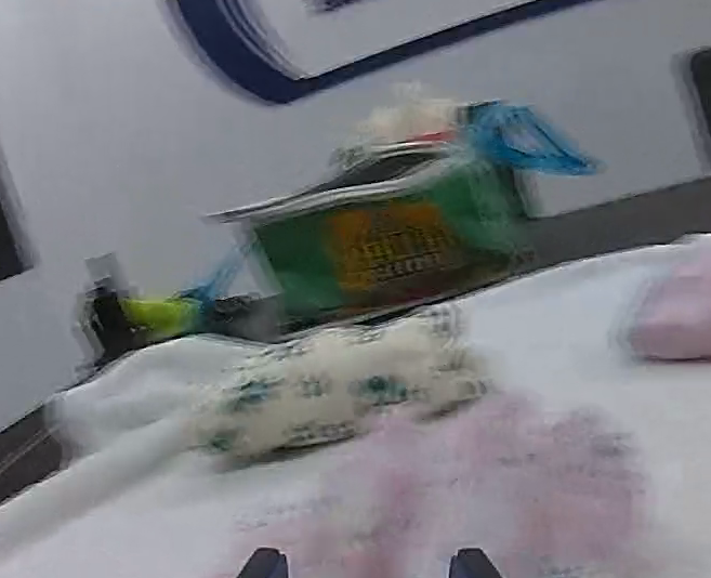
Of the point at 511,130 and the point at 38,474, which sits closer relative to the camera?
the point at 38,474

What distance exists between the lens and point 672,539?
0.26 metres

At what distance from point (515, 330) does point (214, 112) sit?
2577 millimetres

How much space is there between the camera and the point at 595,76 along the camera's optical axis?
2.54 meters

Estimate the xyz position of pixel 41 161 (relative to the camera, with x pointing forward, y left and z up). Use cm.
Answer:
(288.6, 117.8, 49.8)

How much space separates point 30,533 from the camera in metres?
0.48

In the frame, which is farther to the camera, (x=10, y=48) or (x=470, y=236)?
(x=10, y=48)

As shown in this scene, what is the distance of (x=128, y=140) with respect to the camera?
309.6 cm

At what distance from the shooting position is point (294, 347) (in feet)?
1.66

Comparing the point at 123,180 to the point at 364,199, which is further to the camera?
the point at 123,180

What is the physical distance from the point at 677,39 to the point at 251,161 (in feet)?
5.14

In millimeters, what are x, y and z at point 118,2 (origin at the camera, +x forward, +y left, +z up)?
(2968, 924, 1140)

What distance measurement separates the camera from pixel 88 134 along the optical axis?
123.85 inches

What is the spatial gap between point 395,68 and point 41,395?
1.64 m

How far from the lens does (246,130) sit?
2.95 metres

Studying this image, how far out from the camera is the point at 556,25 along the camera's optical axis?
253.9 cm

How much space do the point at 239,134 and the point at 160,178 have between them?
37.9 cm

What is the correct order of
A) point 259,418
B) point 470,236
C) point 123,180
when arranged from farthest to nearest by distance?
point 123,180
point 470,236
point 259,418

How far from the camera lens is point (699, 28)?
2392 mm

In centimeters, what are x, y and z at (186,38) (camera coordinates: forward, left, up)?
(293.0, 63.4, 95.5)

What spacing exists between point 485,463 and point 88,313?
772 mm

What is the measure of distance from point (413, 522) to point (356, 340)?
9.28 inches

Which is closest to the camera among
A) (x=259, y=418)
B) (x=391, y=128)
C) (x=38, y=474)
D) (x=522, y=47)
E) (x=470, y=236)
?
(x=259, y=418)
